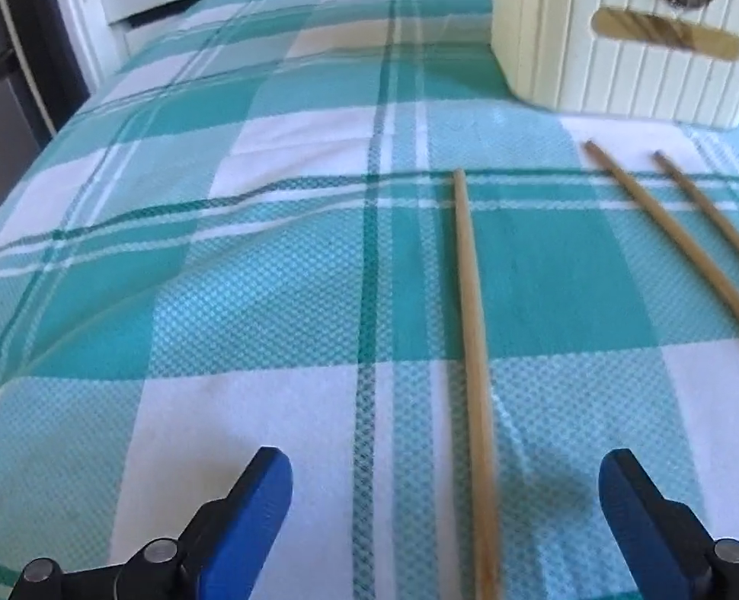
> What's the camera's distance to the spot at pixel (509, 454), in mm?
120 millimetres
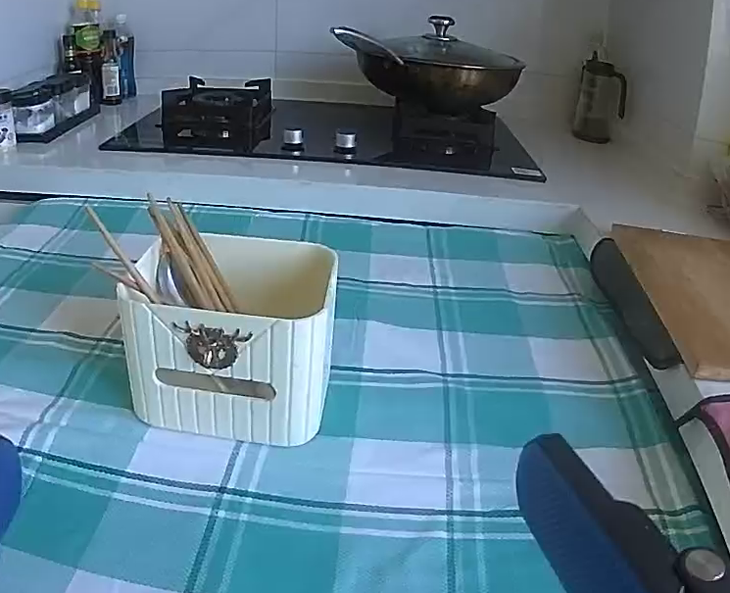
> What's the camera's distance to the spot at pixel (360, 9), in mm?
1259 millimetres
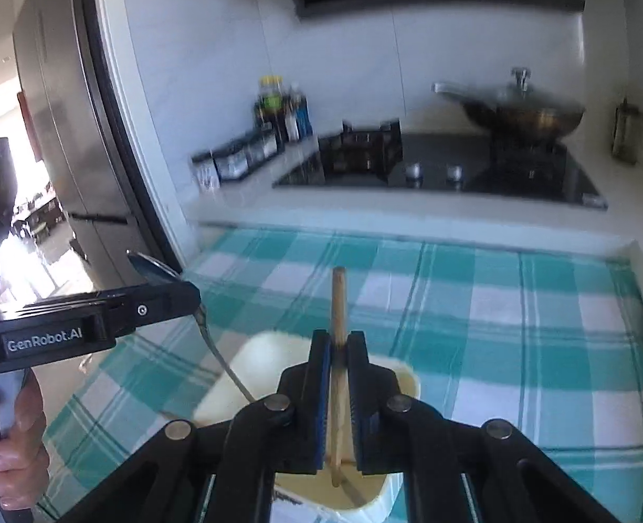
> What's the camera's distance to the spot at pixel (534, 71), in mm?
689 millimetres
